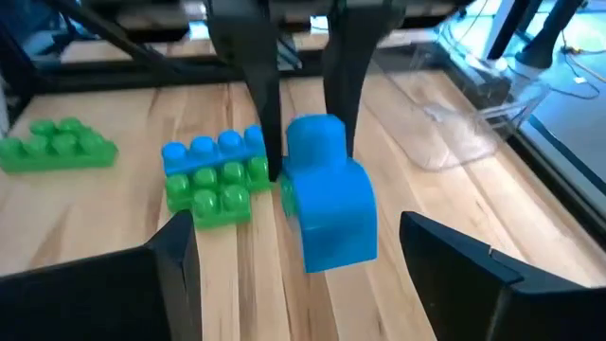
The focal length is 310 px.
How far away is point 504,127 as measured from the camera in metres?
0.40

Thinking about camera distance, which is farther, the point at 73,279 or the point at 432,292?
the point at 432,292

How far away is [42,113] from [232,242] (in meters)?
0.39

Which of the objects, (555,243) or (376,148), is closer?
(555,243)

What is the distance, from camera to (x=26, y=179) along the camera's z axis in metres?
0.38

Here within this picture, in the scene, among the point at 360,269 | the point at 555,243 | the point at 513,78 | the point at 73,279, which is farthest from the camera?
the point at 513,78

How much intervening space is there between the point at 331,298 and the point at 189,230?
24.8 centimetres

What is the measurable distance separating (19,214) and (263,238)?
28.1 centimetres

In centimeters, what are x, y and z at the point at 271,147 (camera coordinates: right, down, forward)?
(-1.9, -1.2, 15.1)

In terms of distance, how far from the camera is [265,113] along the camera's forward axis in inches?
5.72

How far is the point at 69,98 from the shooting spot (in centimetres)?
49.8

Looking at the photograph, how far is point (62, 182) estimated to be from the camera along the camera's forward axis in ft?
1.25

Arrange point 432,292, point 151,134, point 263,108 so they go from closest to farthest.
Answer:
point 432,292
point 263,108
point 151,134

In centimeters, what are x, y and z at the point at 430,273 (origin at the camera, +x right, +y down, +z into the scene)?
(3.4, 2.9, 8.7)

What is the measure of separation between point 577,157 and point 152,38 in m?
2.21

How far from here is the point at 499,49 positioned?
7.485 ft

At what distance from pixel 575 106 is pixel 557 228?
2.31 m

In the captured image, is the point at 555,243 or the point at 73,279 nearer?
the point at 73,279

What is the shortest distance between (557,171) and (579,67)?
2797 millimetres

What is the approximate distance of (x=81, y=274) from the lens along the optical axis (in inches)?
1.86

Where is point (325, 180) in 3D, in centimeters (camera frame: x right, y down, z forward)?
(0.7, 0.4, 12.5)

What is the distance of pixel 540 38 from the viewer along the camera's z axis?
229.7 cm

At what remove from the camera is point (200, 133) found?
1.488ft
